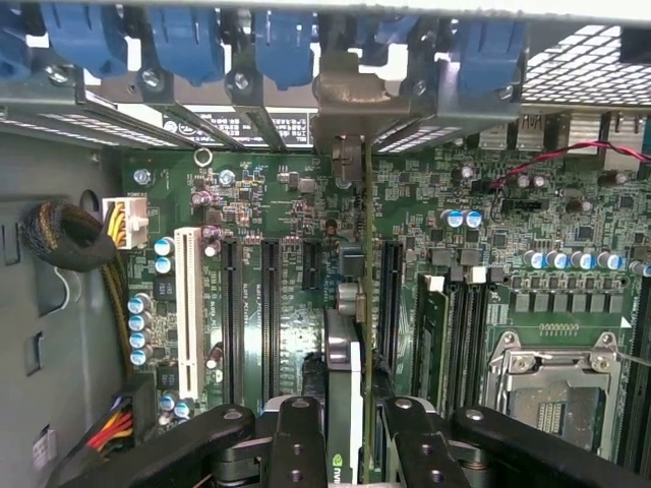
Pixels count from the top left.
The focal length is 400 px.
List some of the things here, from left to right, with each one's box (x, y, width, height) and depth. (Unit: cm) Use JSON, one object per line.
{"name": "black sleeved cable", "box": [22, 200, 95, 72], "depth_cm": 14.2}
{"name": "blue plastic clip", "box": [41, 3, 86, 75], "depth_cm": 7.6}
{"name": "red wire", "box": [87, 413, 45, 36], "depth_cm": 18.7}
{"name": "white power connector", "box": [102, 197, 47, 53], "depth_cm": 18.4}
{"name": "green motherboard", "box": [123, 149, 528, 310], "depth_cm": 21.2}
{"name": "blue plastic clip", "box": [147, 7, 78, 79], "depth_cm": 7.6}
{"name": "white PCI slot", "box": [174, 228, 30, 172], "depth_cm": 19.1}
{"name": "black PCIe slot", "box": [221, 238, 22, 166], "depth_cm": 20.5}
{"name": "blue plastic clip", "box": [254, 11, 60, 79], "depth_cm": 8.0}
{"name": "black PCIe slot", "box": [261, 239, 21, 163], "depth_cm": 20.4}
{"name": "black PCIe slot", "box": [302, 240, 19, 50], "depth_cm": 20.4}
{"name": "blue plastic clip", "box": [356, 15, 62, 51], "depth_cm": 8.7}
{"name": "black PCIe slot", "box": [378, 241, 25, 132], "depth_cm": 20.4}
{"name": "black PCIe slot", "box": [446, 284, 22, 129], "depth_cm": 20.8}
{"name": "blue plastic clip", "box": [452, 20, 74, 76], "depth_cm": 7.9}
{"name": "black PCIe slot", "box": [464, 284, 25, 122], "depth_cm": 20.9}
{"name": "red wire", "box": [490, 141, 161, 47], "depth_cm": 18.6}

